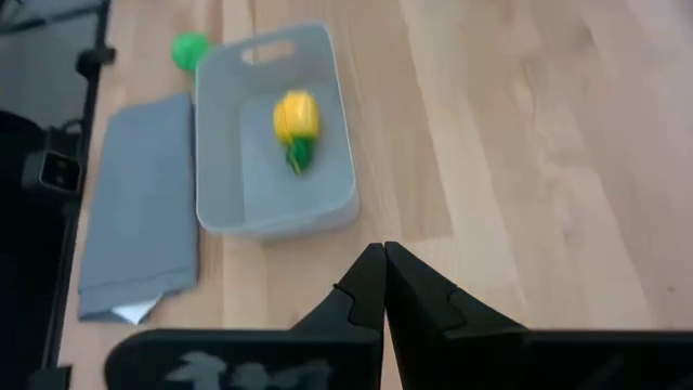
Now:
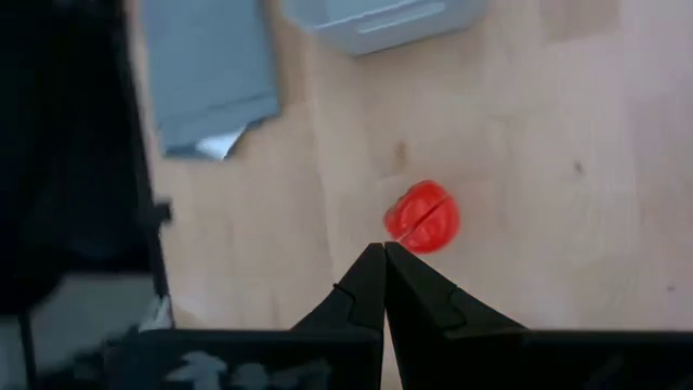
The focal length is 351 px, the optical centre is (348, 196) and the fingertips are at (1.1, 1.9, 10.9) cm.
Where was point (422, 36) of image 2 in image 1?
[316, 232]
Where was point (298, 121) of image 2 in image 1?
[211, 295]
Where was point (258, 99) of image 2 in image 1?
[177, 273]
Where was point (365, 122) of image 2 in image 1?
[269, 294]
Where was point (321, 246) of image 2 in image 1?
out of view
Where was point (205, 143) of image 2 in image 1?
[121, 308]
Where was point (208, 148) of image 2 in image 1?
[124, 313]
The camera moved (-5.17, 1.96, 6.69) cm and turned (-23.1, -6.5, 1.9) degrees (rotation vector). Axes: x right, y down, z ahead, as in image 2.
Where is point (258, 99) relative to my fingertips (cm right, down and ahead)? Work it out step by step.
In image 1: (177, 273)
Lens distortion: small
Corrected for the turn = (177, 273) rotated by (23.1, 6.5, -1.9) degrees = (226, 134)
Disparity in y = 134 - 99 = 35 px
Pixels from centre = 134 - 196 = -62 px
Depth = (focal length * move down - pixels from centre * move ahead) / disparity = (351 * 1.96 - (-62) * 6.69) / 35 = (687.96 - (-414.78)) / 35 = 1102.74 / 35 = 31.5 cm
Right of the camera = (x - centre x) * depth / focal length = (258 - 348) * 31.5 / 351 = -8.1 cm
Down from the camera = (y - centre y) * depth / focal length = (99 - 196) * 31.5 / 351 = -8.7 cm
From the fingertips = (right, down, depth) - fingertips = (-8.1, -8.7, 31.5) - (1.1, 1.9, 10.9) = (-9.2, -10.6, 20.6) cm
Between the fingers? no
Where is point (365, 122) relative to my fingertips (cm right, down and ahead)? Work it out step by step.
In image 1: (269, 294)
Lens distortion: small
Corrected for the turn = (269, 294) rotated by (23.1, 6.5, -1.9) degrees = (313, 151)
Disparity in x = 313 - 365 = -52 px
Pixels from centre = 313 - 348 = -35 px
Depth = (focal length * move right - pixels from centre * move ahead) / disparity = (351 * (-5.17) - (-35) * 6.69) / (-52) = (-1814.67 - (-234.15)) / (-52) = -1580.52 / (-52) = 30.4 cm
Right of the camera = (x - centre x) * depth / focal length = (365 - 348) * 30.4 / 351 = 1.5 cm
Down from the camera = (y - centre y) * depth / focal length = (122 - 196) * 30.4 / 351 = -6.4 cm
From the fingertips = (right, down, depth) - fingertips = (1.5, -6.4, 30.4) - (1.1, 1.9, 10.9) = (0.4, -8.3, 19.5) cm
Between the fingers? no
